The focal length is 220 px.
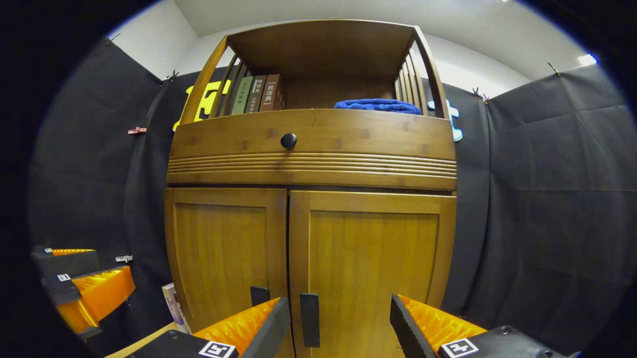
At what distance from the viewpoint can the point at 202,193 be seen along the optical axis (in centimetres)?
34.4

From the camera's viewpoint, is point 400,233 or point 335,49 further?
point 335,49

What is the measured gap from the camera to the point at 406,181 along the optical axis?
1.014 feet

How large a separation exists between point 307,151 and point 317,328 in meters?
0.333

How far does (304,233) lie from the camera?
312 mm

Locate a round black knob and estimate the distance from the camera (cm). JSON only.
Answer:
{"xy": [288, 140], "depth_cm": 32.6}

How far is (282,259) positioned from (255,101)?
0.568 meters

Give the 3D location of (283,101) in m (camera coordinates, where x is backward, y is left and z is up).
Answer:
(-0.795, 0.145, 0.356)

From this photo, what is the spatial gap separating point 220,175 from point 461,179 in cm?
104.8

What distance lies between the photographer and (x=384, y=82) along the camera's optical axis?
2.631 feet

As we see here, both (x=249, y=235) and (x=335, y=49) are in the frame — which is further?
(x=335, y=49)

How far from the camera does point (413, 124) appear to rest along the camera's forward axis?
13.04 inches

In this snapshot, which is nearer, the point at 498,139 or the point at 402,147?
the point at 402,147

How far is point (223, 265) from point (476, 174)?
1.170 m

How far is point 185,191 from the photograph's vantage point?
349mm

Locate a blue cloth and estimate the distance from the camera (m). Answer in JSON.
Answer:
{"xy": [379, 105], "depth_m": 0.428}

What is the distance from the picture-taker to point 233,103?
0.638 metres

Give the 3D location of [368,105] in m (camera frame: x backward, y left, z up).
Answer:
(-0.429, -0.105, 0.185)

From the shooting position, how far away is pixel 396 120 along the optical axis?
0.336 meters
